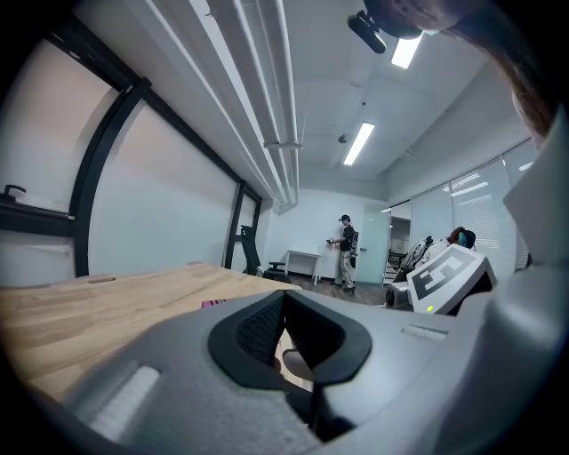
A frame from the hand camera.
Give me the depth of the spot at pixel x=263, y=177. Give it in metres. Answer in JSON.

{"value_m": 2.15}

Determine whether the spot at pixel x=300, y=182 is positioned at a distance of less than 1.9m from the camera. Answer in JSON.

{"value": false}

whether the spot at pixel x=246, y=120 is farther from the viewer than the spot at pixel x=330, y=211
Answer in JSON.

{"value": false}

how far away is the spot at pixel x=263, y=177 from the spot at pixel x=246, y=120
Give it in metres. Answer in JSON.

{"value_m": 1.13}

